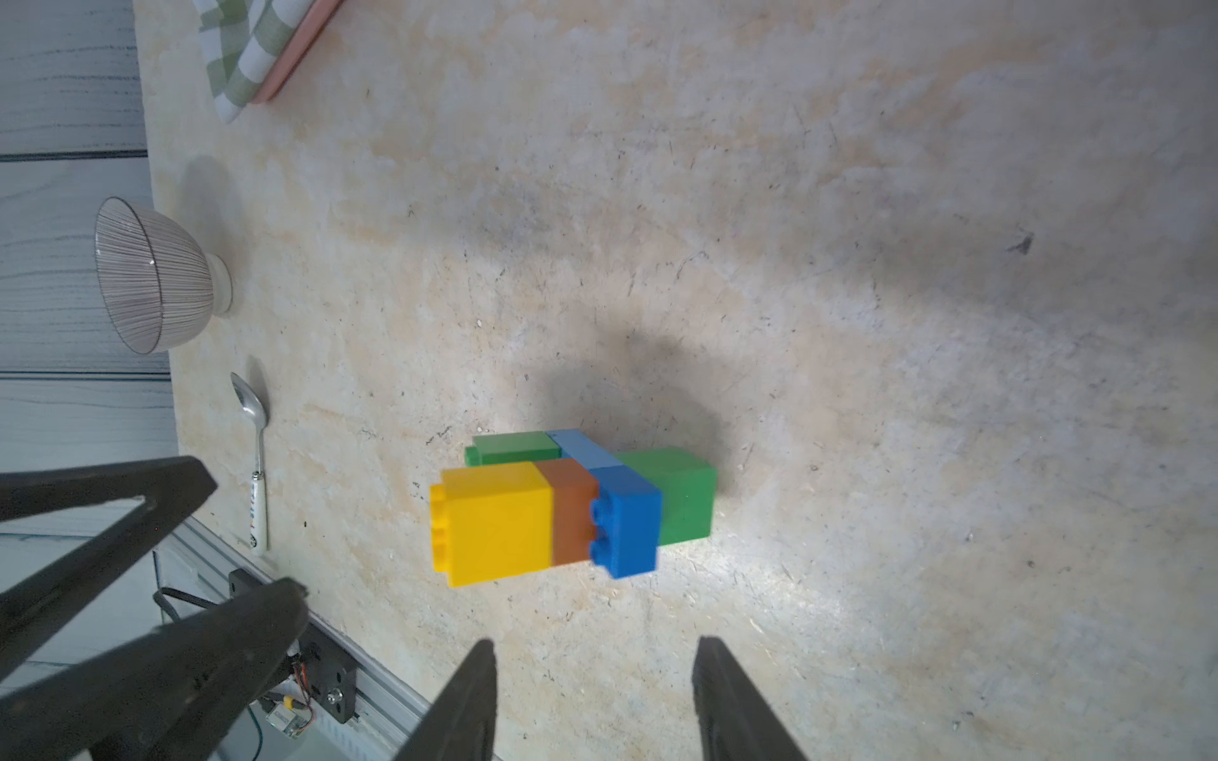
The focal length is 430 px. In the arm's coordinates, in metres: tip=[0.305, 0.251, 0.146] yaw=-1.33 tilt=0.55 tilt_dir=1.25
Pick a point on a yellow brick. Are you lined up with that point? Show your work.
Yellow brick: at (492, 503)
Where the gripper would land: (715, 488)
Offset right in the picture: about -0.058 m
Offset up in the picture: about 0.009 m, ignoring height (the point only appears below the landing spot because of the viewpoint)
Picture right, in the arm's axes = (cos(yaw), sin(yaw)) = (cos(-1.33), sin(-1.33)) = (0.238, -0.971)
Picture up, in the arm's axes = (-sin(yaw), cos(yaw)) = (0.971, 0.238)
Move = offset right * picture right + offset up * picture up = -0.058 * (0.238, -0.971) + 0.009 * (0.971, 0.238) = (-0.005, 0.058) m
Target = tip + move = (0.305, 0.251) + (-0.005, 0.058) = (0.300, 0.309) m
Distance to move = sqrt((-0.005)^2 + 0.058^2) = 0.058 m
Lined up (within 0.02 m)? 0.058 >= 0.02, so no
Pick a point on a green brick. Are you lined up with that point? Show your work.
Green brick: at (526, 448)
Where the gripper would land: (715, 488)
Offset right in the picture: about -0.078 m
Offset up in the picture: about 0.014 m
Picture right, in the arm's axes = (cos(yaw), sin(yaw)) = (cos(-1.33), sin(-1.33)) = (0.238, -0.971)
Picture up, in the arm's axes = (-sin(yaw), cos(yaw)) = (0.971, 0.238)
Move = offset right * picture right + offset up * picture up = -0.078 * (0.238, -0.971) + 0.014 * (0.971, 0.238) = (-0.005, 0.079) m
Target = tip + move = (0.305, 0.251) + (-0.005, 0.079) = (0.300, 0.330) m
Distance to move = sqrt((-0.005)^2 + 0.079^2) = 0.079 m
Lined up (within 0.02 m)? 0.079 >= 0.02, so no
